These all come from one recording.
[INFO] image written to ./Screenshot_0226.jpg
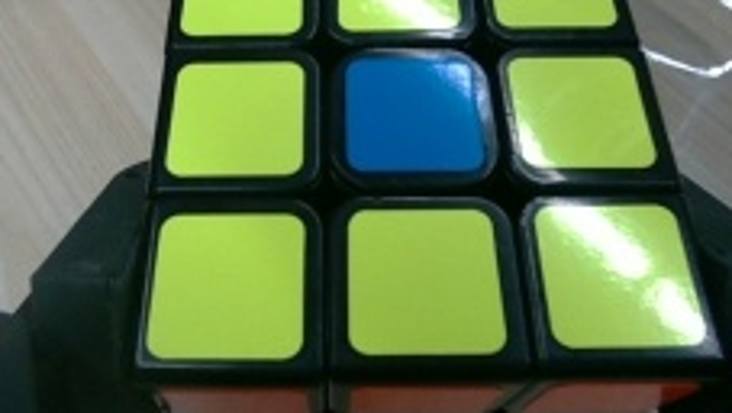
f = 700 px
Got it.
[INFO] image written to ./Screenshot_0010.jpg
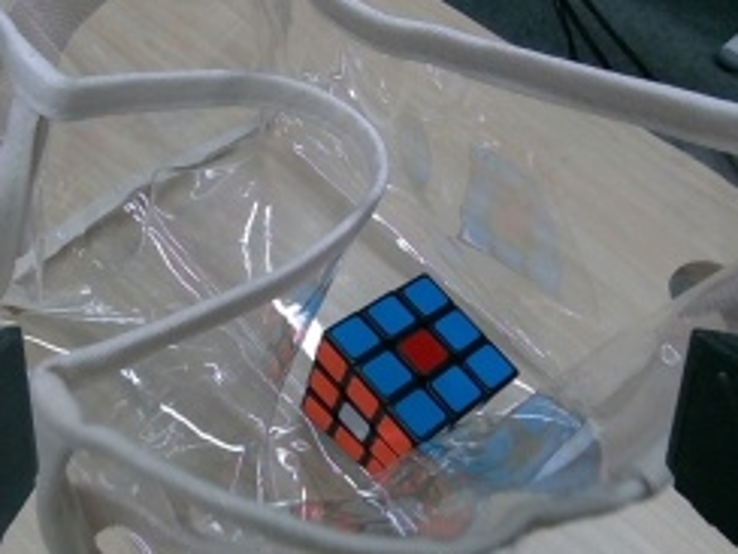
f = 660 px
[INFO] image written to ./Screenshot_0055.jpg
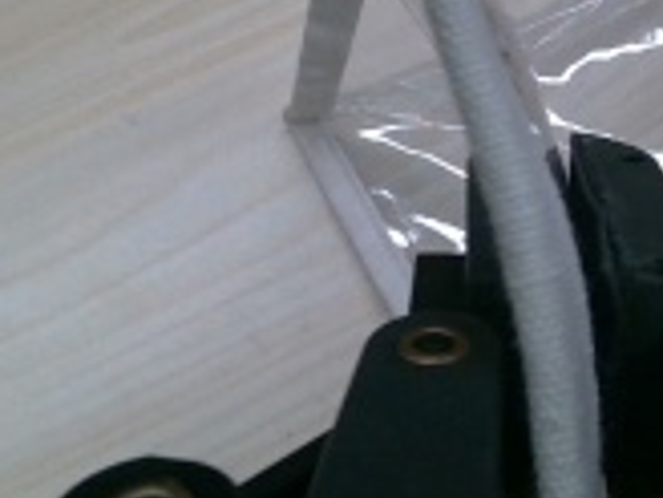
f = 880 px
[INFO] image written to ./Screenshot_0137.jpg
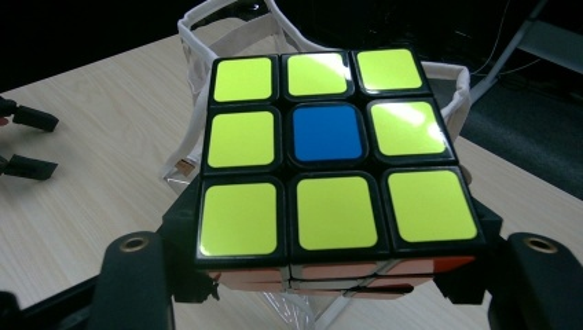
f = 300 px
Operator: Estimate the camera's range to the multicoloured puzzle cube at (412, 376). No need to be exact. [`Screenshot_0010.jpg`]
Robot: Around 249 millimetres
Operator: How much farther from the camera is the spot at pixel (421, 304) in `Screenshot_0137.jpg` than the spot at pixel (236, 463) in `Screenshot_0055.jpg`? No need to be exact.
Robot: 62 millimetres
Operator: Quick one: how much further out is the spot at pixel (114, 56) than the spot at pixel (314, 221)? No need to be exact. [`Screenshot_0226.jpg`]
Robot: Around 118 millimetres
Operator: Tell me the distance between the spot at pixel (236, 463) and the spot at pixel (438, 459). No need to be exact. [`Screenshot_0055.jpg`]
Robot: Around 173 millimetres
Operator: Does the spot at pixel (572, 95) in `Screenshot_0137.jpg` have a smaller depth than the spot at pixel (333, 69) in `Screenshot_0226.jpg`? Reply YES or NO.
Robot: NO
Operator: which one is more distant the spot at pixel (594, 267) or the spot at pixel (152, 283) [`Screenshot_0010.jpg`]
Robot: The spot at pixel (594, 267)
